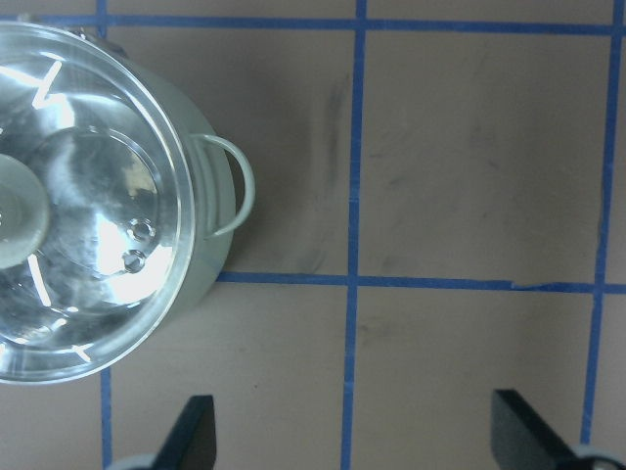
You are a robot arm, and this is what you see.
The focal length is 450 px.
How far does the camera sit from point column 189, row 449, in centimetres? 11.6 cm from the camera.
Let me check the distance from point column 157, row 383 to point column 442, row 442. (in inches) It comes to 11.5 in.
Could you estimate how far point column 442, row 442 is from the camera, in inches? 17.8 in from the camera.
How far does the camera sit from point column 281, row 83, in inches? I'd say 16.6 in.
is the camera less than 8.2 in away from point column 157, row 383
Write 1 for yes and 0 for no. 0
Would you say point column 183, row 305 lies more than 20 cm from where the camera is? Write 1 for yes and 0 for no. 1
